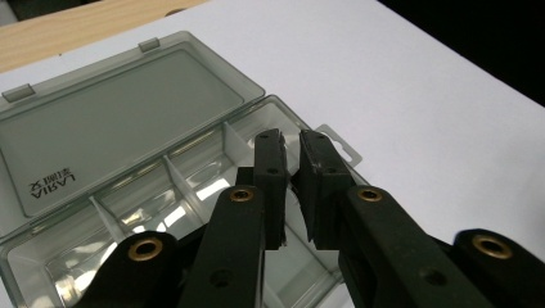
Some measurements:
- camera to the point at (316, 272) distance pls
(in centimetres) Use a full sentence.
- Along the camera's viewing axis, the point at (316, 272) is 19.6 cm out.
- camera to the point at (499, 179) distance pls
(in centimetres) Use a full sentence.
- Along the camera's viewing axis, the point at (499, 179) is 26.7 cm out.
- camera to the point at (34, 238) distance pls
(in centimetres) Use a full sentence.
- Along the camera's viewing axis, the point at (34, 238) is 15.4 cm out.
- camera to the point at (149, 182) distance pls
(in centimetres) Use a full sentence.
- Along the camera's viewing axis, the point at (149, 182) is 20.7 cm out.
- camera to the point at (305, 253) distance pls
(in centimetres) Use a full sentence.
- Along the camera's viewing axis, the point at (305, 253) is 20.2 cm out.
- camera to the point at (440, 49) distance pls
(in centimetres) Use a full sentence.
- Along the camera's viewing axis, the point at (440, 49) is 37.0 cm out.
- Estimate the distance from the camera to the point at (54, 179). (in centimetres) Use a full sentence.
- The point at (54, 179) appears at a camera distance of 18.8 cm.
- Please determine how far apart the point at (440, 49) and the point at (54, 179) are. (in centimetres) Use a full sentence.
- The distance separating the point at (440, 49) and the point at (54, 179) is roughly 44.3 cm.
